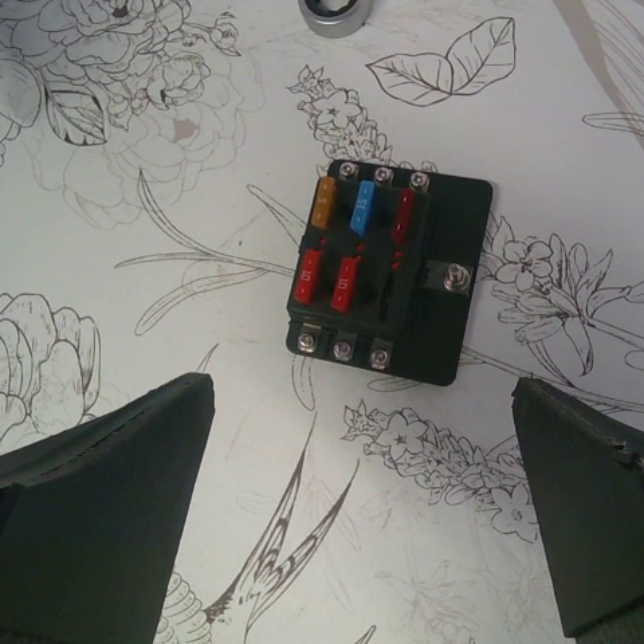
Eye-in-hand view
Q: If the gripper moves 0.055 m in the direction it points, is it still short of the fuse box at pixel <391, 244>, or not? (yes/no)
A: Yes.
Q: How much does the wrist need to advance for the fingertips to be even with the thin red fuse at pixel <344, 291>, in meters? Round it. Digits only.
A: 0.05
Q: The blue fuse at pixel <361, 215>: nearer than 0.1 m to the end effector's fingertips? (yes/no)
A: Yes.
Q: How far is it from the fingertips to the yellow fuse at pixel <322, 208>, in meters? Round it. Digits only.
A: 0.08
